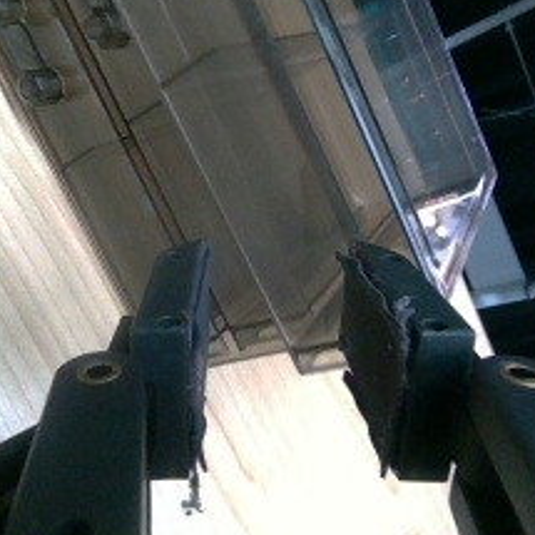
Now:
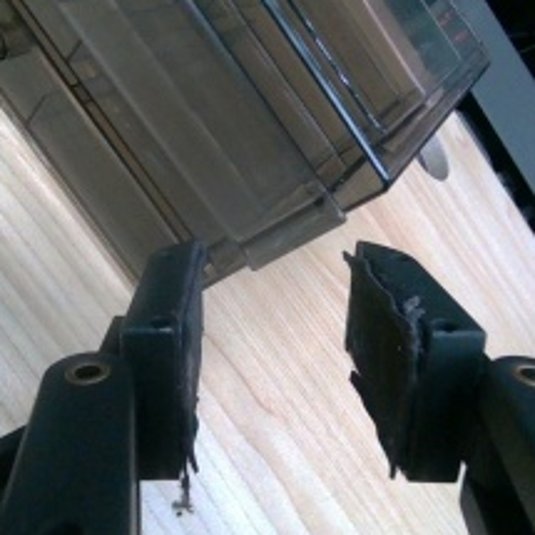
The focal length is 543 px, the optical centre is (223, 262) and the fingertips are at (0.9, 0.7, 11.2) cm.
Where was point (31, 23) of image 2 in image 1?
[95, 74]
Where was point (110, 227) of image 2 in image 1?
[130, 282]
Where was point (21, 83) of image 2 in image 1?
[69, 130]
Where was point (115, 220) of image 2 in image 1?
[140, 280]
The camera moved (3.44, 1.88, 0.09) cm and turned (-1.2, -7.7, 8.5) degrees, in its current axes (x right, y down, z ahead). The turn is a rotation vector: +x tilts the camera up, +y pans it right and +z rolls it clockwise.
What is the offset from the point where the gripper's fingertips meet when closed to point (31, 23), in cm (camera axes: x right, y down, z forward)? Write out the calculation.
In image 1: (95, 74)
Lens distortion: small
Corrected for the turn = (95, 74) rotated by (1.2, 7.7, -8.5) degrees = (143, 81)
Parallax in x = 143 - 31 = 112 px
Pixels from centre = 143 - 223 = -80 px
Depth = (focal length * move right - pixels from centre * move ahead) / parallax = (543 * 3.44 - (-80) * 0.09) / 112 = (1867.92 - (-7.2)) / 112 = 1875.12 / 112 = 16.7 cm
Right of the camera = (x - centre x) * depth / focal length = (31 - 223) * 16.7 / 543 = -5.9 cm
Down from the camera = (y - centre y) * depth / focal length = (23 - 262) * 16.7 / 543 = -7.4 cm
From the fingertips = (right, down, depth) - fingertips = (-5.9, -7.4, 16.7) - (0.9, 0.7, 11.2) = (-6.8, -8.1, 5.5) cm
Would closing now pinch that exact spot? no
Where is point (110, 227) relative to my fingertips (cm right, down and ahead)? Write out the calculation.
In image 1: (130, 282)
Lens distortion: small
Corrected for the turn = (130, 282) rotated by (1.2, 7.7, -8.5) degrees = (207, 278)
Parallax in x = 207 - 110 = 97 px
Pixels from centre = 207 - 223 = -16 px
Depth = (focal length * move right - pixels from centre * move ahead) / parallax = (543 * 3.44 - (-16) * 0.09) / 97 = (1867.92 - (-1.44)) / 97 = 1869.36 / 97 = 19.3 cm
Right of the camera = (x - centre x) * depth / focal length = (110 - 223) * 19.3 / 543 = -4.0 cm
Down from the camera = (y - centre y) * depth / focal length = (227 - 262) * 19.3 / 543 = -1.2 cm
From the fingertips = (right, down, depth) - fingertips = (-4.0, -1.2, 19.3) - (0.9, 0.7, 11.2) = (-4.9, -1.9, 8.1) cm
Would closing now pinch that exact spot? no
